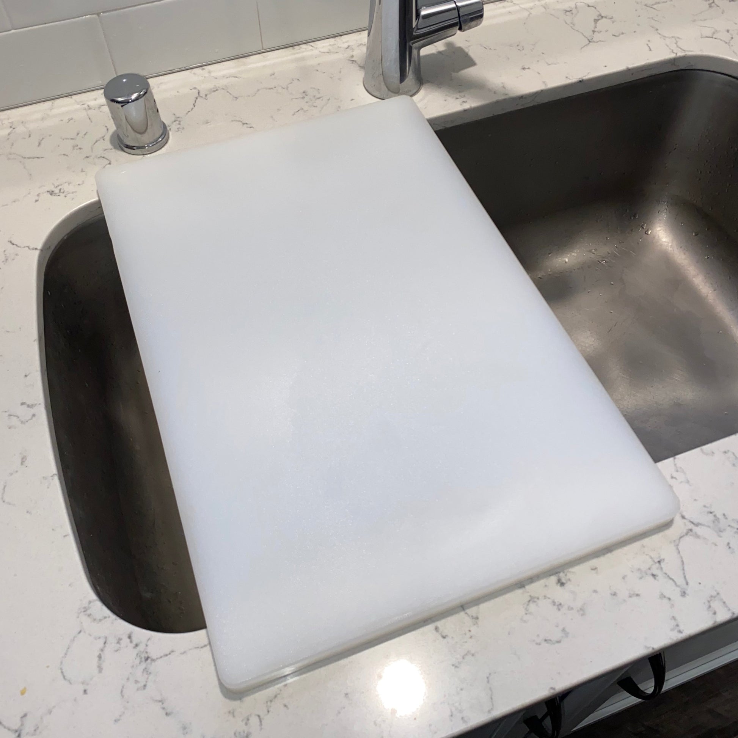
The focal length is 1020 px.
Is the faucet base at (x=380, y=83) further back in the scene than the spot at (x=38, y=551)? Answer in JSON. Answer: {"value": true}
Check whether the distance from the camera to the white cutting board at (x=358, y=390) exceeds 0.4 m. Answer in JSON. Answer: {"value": true}
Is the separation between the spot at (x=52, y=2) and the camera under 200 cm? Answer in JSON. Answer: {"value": true}
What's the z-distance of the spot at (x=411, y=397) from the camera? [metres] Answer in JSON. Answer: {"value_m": 0.801}
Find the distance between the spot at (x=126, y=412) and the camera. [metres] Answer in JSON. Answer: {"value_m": 0.990}
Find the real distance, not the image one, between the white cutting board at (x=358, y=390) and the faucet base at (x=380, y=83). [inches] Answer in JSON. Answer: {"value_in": 14.7}
